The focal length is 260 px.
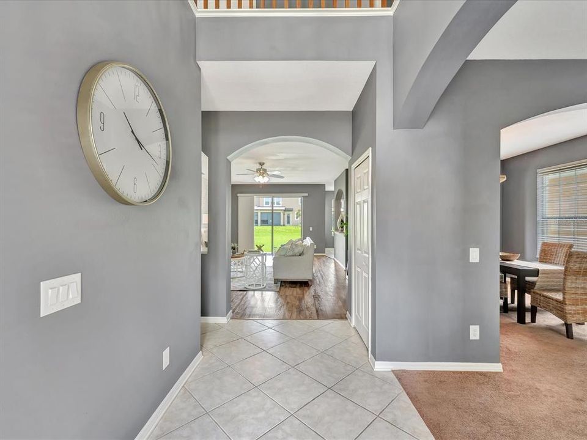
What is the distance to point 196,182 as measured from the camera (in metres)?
2.37

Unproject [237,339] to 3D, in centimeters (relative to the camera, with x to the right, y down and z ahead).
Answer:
(-61, 131, 288)

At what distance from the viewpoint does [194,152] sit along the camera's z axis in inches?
91.5

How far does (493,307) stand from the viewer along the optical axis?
89.7 inches

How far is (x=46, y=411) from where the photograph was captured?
0.94 m

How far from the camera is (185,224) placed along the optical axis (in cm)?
214

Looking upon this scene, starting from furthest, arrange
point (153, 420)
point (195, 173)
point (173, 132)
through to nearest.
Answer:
point (195, 173)
point (173, 132)
point (153, 420)

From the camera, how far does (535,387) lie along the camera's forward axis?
2.07 m

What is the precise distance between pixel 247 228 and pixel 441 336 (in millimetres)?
8018

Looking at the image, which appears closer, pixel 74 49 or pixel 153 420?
pixel 74 49

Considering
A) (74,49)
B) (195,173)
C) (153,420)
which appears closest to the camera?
(74,49)

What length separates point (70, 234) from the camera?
41.5 inches

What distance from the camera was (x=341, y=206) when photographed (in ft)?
30.0

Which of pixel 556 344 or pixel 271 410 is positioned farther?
pixel 556 344

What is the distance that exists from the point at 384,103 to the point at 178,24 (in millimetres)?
1760

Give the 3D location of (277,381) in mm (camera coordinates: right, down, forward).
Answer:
(-131, 1310, 2125)

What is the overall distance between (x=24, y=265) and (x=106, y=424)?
89 centimetres

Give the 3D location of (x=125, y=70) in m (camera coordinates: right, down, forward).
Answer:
(-0.85, -0.76, 1.34)

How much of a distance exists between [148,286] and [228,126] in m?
2.36

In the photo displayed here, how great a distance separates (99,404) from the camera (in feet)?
3.94

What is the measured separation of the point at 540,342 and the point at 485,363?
106cm

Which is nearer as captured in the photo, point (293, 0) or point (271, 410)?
point (271, 410)

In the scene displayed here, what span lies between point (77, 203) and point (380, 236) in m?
2.06
